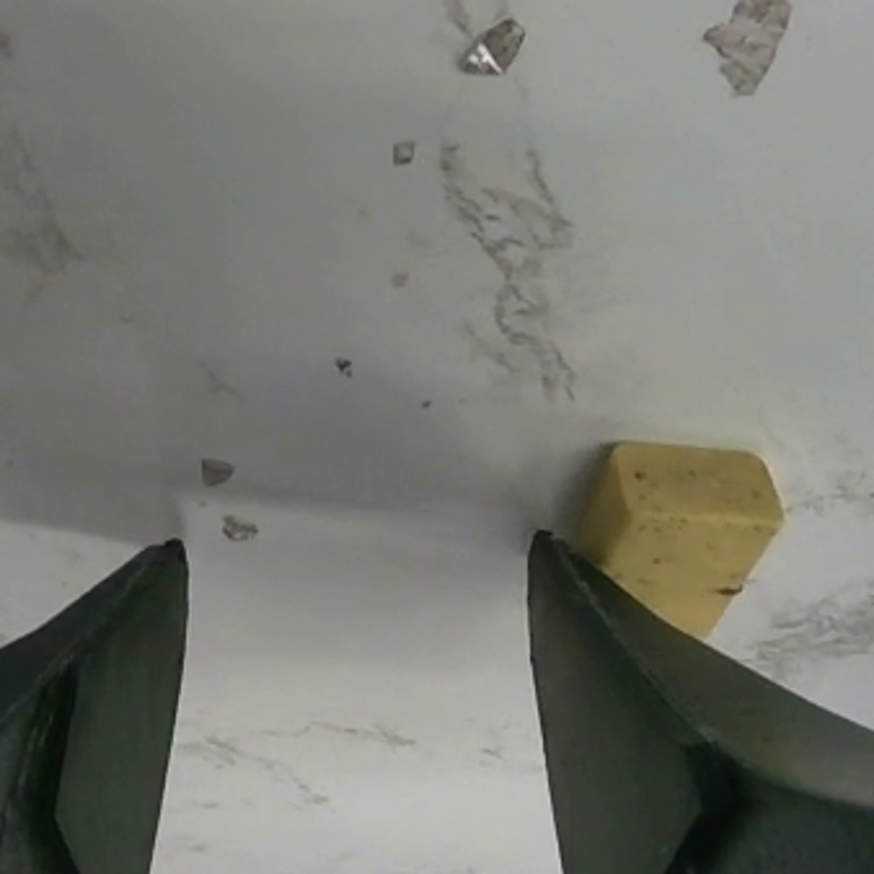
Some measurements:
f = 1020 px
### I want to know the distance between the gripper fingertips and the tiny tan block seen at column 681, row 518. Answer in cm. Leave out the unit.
4.7

